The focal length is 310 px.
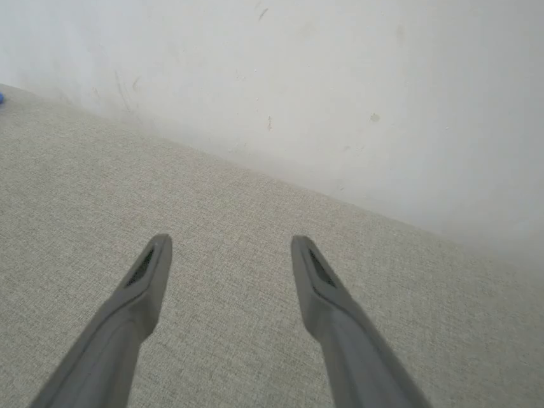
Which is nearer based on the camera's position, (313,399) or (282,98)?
(313,399)

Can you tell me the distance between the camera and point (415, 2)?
29.8cm

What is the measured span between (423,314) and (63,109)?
18.13 inches

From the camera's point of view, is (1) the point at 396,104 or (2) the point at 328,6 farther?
(1) the point at 396,104

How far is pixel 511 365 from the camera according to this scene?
0.219 metres

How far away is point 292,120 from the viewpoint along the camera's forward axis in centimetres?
41.7

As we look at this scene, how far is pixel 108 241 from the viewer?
0.722 feet

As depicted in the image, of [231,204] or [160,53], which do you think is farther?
[160,53]

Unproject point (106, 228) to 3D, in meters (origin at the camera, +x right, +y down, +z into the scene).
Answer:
(-0.128, 0.019, 0.228)

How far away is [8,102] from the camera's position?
1.202 ft

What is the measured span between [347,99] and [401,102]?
57 millimetres

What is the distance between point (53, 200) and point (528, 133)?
0.448 metres

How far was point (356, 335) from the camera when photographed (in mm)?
73

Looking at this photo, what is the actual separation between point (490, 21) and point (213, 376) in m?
0.357

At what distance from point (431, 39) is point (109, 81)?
0.456 meters

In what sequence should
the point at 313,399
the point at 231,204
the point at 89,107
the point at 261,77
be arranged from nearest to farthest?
the point at 313,399, the point at 231,204, the point at 261,77, the point at 89,107

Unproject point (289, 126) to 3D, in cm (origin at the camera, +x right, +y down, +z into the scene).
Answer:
(2.2, -10.3, 42.5)

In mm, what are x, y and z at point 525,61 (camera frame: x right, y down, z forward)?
(224, -127, 299)

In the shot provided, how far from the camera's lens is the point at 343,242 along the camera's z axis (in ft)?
0.906

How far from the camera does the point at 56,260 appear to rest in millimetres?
198

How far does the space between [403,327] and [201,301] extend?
0.445 ft

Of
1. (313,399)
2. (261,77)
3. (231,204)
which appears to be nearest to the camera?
(313,399)

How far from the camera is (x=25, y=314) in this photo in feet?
0.550
